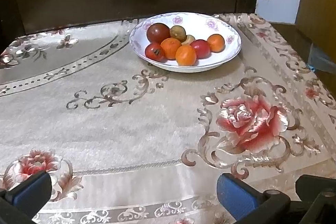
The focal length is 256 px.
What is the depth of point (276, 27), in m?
0.88
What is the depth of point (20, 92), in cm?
36.3
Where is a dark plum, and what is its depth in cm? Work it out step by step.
Location: (158, 32)
Edges: (147, 39), (168, 26)
Apparent size = √((168 - 147)² + (39 - 26)²) = 25 px
Actual size ≈ 3.8 cm
Depth = focal length · actual size / apparent size = 256 · 3.8 / 25 = 38.9 cm
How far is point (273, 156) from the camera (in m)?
0.25
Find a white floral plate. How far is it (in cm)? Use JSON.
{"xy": [229, 33], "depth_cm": 39.5}
